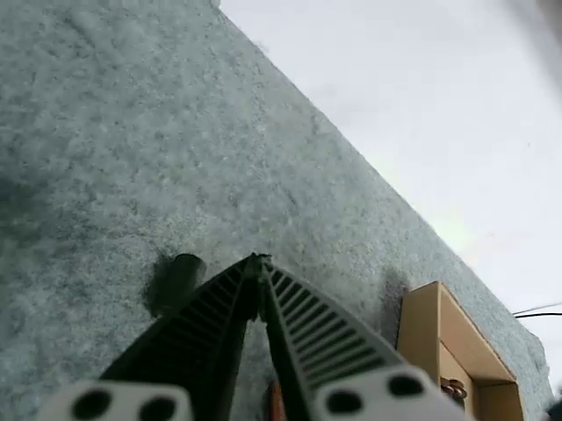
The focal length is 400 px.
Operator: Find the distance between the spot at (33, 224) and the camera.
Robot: Around 6.8 in
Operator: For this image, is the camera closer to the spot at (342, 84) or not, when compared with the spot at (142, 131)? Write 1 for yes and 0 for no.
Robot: 0
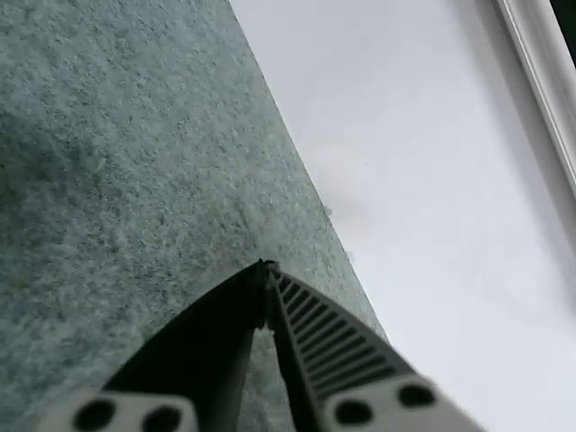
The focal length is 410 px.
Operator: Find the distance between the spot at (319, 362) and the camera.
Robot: Around 3.5 in
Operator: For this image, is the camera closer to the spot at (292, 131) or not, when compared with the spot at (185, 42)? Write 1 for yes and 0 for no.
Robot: 0
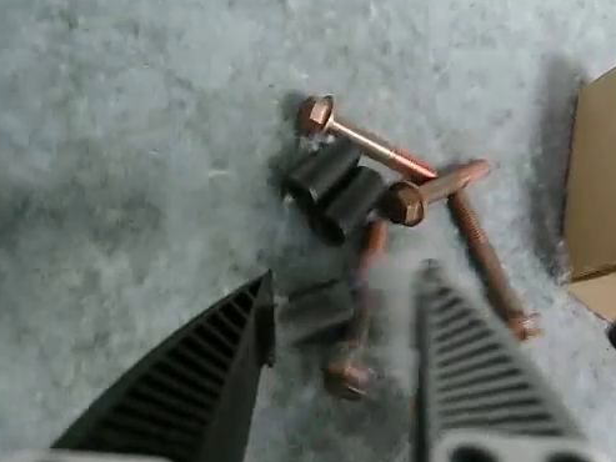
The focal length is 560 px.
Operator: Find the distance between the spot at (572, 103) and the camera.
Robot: Around 14.3 in
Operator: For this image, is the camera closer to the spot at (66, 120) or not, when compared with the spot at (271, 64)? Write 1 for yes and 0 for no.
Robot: 1
